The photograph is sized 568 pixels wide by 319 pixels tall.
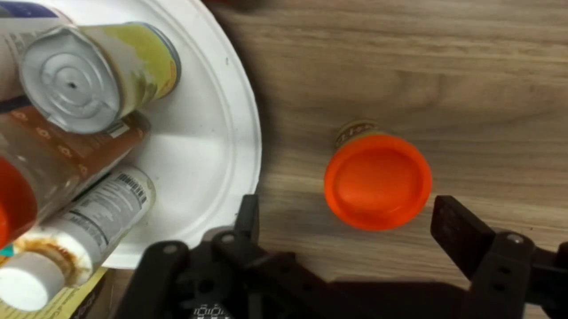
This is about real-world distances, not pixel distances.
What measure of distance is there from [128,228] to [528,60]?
25.3cm

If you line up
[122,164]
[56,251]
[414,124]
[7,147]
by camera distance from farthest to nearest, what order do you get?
[122,164]
[414,124]
[56,251]
[7,147]

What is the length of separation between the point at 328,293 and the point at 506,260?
0.186 ft

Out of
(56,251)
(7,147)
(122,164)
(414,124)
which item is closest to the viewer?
(7,147)

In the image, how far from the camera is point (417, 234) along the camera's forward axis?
232 millimetres

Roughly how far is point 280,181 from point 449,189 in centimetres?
11.3

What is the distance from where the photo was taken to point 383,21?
0.583 feet

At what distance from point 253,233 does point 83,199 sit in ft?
0.371

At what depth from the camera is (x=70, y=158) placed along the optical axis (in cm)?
14.7

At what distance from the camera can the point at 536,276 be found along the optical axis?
0.111 m

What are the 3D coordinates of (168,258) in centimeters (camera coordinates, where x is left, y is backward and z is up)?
(3.7, -10.2, -3.0)

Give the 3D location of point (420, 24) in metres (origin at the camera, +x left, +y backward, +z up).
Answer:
(-0.073, -0.177, 0.075)

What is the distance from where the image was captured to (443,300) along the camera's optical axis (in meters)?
0.088

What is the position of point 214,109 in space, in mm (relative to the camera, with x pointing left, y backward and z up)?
(44, -201, 32)

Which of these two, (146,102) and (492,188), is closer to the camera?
(146,102)

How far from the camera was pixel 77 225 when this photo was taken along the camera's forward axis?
16.5cm

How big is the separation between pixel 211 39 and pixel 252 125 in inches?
1.95

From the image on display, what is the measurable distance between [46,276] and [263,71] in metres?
0.150

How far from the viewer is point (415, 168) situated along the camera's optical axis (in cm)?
15.5

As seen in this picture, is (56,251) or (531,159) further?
(531,159)

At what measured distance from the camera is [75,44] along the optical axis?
134 millimetres

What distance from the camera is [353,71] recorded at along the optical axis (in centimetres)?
19.0

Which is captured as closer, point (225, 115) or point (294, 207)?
point (225, 115)
